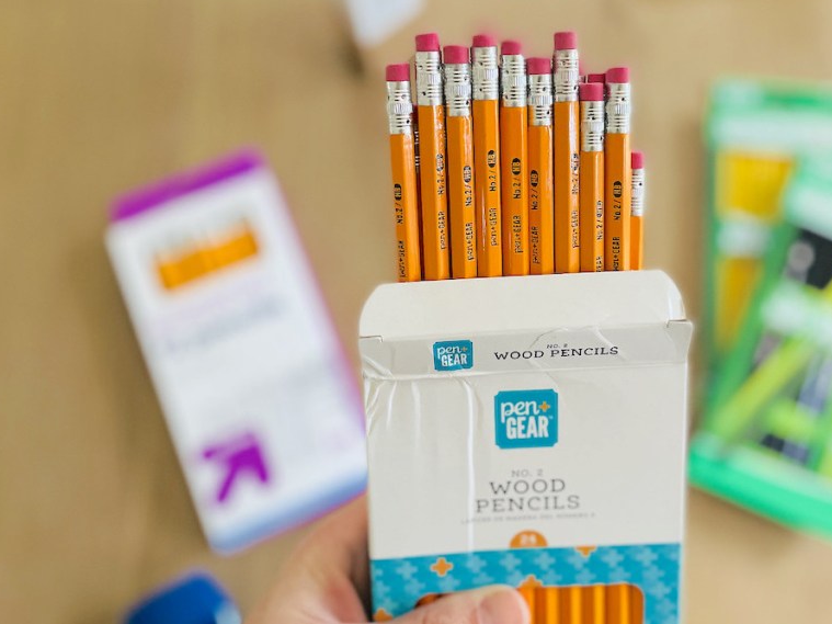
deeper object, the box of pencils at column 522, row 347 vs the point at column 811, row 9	The point at column 811, row 9.
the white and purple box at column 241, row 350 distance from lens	587 millimetres.
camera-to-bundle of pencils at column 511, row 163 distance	392 millimetres.
